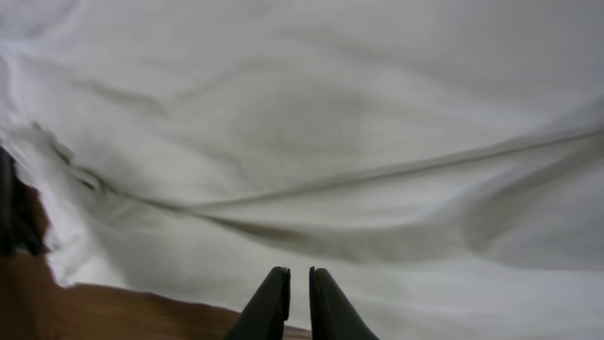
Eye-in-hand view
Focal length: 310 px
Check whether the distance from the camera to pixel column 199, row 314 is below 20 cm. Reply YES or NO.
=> NO
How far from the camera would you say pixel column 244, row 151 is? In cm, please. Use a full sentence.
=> The estimated depth of pixel column 244, row 151 from the camera is 19.0 cm.
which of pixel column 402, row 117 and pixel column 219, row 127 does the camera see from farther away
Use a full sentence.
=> Measured from the camera, the farther of pixel column 402, row 117 and pixel column 219, row 127 is pixel column 219, row 127.
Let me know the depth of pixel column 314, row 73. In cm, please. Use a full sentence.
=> Pixel column 314, row 73 has a depth from the camera of 15.0 cm.
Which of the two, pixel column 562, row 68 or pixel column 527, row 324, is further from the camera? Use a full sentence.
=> Between pixel column 562, row 68 and pixel column 527, row 324, the more distant from the lens is pixel column 527, row 324.
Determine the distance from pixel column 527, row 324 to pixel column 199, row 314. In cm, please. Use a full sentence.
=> The Euclidean distance from pixel column 527, row 324 to pixel column 199, row 314 measures 24.9 cm.
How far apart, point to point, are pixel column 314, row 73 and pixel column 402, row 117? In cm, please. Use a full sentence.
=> A straight line from pixel column 314, row 73 to pixel column 402, row 117 would be 4.8 cm long.
